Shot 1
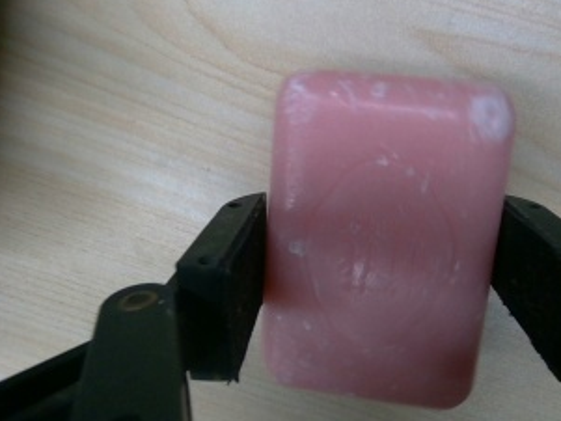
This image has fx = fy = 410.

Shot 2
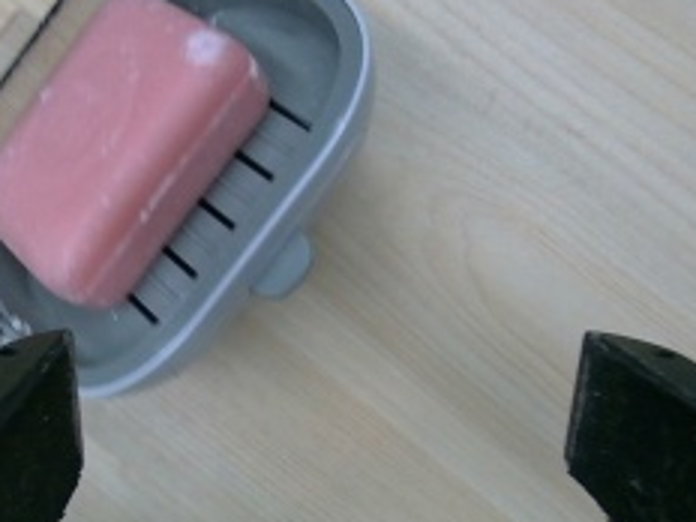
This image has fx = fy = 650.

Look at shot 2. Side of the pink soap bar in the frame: left.
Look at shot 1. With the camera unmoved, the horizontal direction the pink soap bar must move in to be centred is left.
